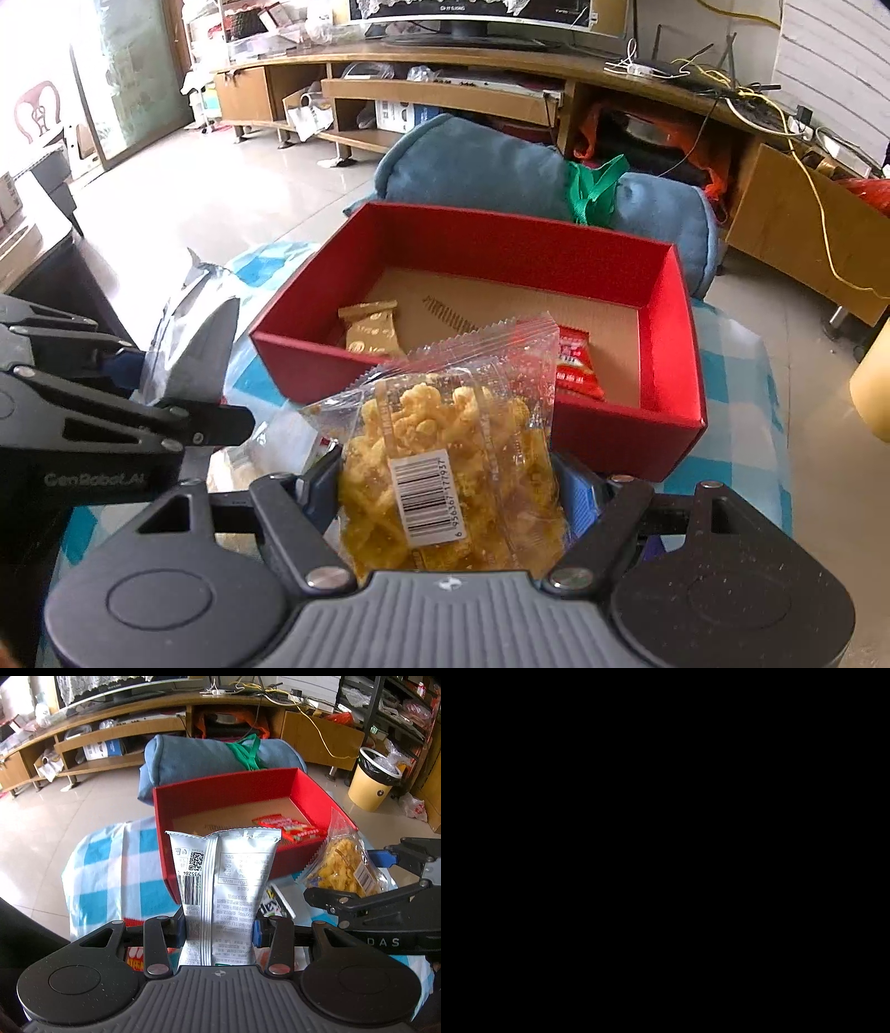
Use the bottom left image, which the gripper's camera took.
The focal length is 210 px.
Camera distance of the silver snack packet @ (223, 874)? Around 0.117 m.
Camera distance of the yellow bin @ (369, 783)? Around 0.747 m.
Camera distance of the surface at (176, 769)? Around 0.329 m.
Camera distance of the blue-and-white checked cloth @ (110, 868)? Around 0.303 m.
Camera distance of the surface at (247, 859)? Around 0.117 m.
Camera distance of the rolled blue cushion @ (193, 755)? Around 0.351 m.
